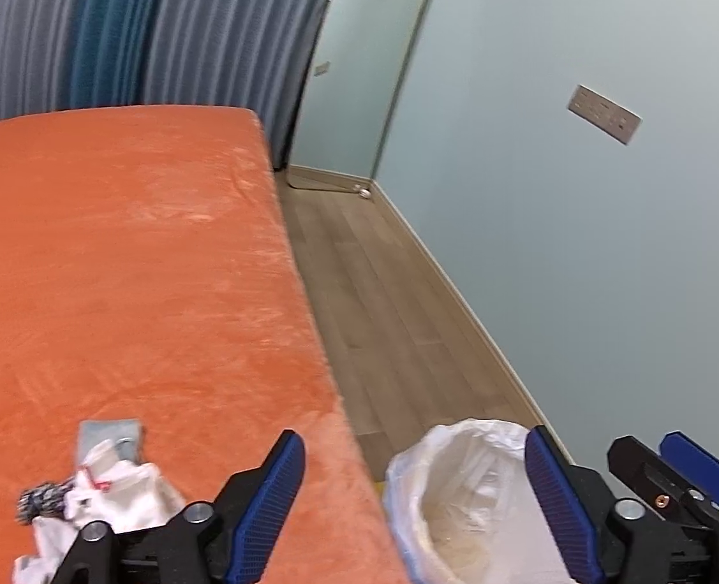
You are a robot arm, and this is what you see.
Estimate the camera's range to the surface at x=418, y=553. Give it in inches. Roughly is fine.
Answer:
12
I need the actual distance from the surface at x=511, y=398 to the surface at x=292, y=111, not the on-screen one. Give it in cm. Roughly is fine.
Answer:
166
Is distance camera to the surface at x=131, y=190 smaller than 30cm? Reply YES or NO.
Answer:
NO.
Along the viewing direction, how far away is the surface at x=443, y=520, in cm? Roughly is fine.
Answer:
53
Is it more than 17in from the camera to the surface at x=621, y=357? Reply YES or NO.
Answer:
YES.
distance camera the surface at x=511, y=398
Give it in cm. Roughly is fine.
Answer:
121
